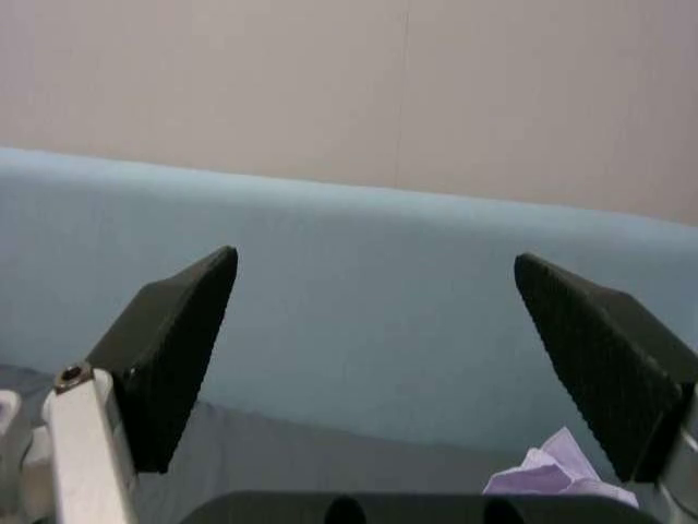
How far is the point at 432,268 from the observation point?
413mm

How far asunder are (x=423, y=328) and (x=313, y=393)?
159mm

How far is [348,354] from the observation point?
1.468 ft

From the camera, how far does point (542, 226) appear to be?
40.2 cm

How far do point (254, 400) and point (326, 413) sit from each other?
10.3cm

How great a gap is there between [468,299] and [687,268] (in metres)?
0.229

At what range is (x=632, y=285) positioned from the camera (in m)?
0.386

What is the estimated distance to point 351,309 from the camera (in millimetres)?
434

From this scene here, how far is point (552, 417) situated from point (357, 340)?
0.256 m

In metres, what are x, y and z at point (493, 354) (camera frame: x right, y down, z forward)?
(0.178, 0.080, 0.422)

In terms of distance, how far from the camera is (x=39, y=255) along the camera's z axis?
0.477 metres

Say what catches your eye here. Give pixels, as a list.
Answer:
- shirt [562,471]

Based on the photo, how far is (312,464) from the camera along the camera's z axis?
1.490ft

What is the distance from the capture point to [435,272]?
0.413m

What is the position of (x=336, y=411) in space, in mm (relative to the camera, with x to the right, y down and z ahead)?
(-12, 146, 473)
